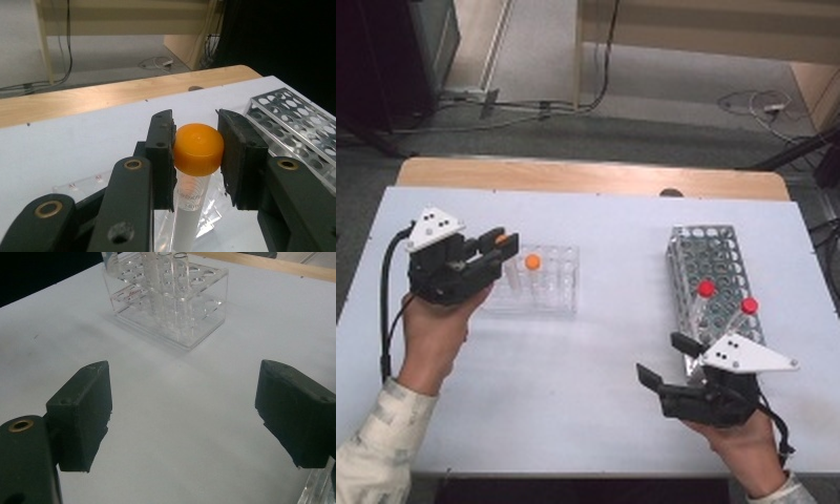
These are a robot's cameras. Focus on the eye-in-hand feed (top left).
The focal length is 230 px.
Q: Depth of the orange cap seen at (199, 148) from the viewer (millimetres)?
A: 95
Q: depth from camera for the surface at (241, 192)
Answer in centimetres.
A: 8.2
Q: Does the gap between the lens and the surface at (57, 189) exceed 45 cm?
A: no
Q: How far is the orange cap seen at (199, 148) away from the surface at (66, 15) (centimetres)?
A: 146.2
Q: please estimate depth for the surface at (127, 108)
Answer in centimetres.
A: 41.1
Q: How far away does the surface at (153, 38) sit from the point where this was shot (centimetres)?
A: 249.0
